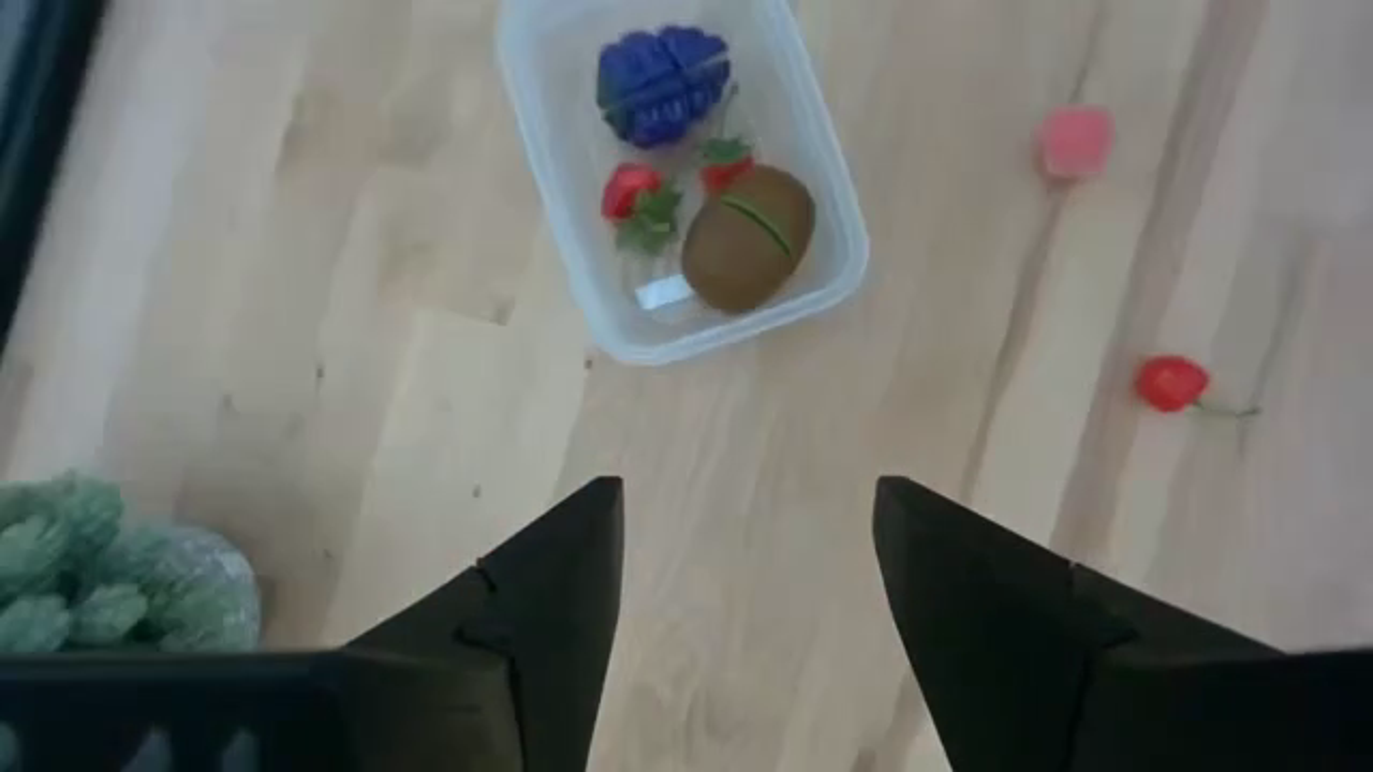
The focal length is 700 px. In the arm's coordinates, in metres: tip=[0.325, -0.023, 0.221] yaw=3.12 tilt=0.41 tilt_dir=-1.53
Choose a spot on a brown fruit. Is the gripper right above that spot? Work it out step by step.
Brown fruit: pixel (751, 232)
Spot straight below the gripper: (727, 462)
Gap right in the image ~ 0.010 m
Gap up in the image ~ 0.097 m
Image right, in the arm's axes = (cos(yaw), sin(yaw)) = (cos(3.12), sin(3.12)) = (-1.000, 0.022)
Image up, in the arm's axes = (-sin(yaw), cos(yaw)) = (-0.022, -1.000)
Move = gap right * image right + gap up * image up = 0.010 * (-1.000, 0.022) + 0.097 * (-0.022, -1.000) = (-0.012, -0.097) m
Goal = tip + move = (0.325, -0.023) + (-0.012, -0.097) = (0.313, -0.120) m
Distance to move = sqrt((-0.012)**2 + (-0.097)**2) = 0.098 m
Lined up (within 0.02 m)? 0.098 >= 0.02, so no
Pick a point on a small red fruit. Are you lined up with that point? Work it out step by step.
Small red fruit: pixel (636, 179)
Spot straight below the gripper: (727, 462)
Gap right in the image ~ -0.041 m
Gap up in the image ~ 0.128 m
Image right, in the arm's axes = (cos(yaw), sin(yaw)) = (cos(3.12), sin(3.12)) = (-1.000, 0.022)
Image up, in the arm's axes = (-sin(yaw), cos(yaw)) = (-0.022, -1.000)
Move = gap right * image right + gap up * image up = -0.041 * (-1.000, 0.022) + 0.128 * (-0.022, -1.000) = (0.038, -0.129) m
Goal = tip + move = (0.325, -0.023) + (0.038, -0.129) = (0.363, -0.152) m
Distance to move = sqrt(0.038**2 + (-0.129)**2) = 0.134 m
Lined up (within 0.02 m)? 0.134 >= 0.02, so no
